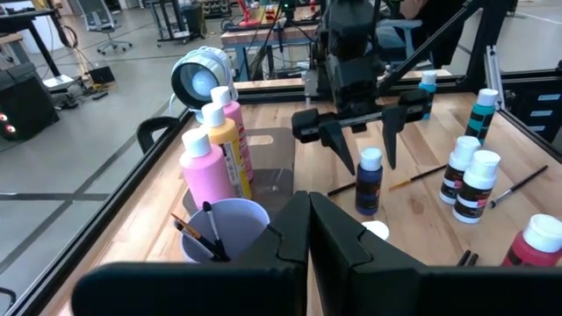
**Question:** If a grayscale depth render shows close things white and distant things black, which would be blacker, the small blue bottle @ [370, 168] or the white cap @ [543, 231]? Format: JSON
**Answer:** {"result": "the small blue bottle"}

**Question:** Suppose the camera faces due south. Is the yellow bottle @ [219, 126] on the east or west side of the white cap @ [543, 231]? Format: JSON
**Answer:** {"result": "east"}

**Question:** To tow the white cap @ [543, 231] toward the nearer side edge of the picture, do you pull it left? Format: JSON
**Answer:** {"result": "no"}

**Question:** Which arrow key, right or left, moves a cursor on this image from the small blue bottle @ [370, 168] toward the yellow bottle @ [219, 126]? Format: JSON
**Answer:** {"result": "left"}

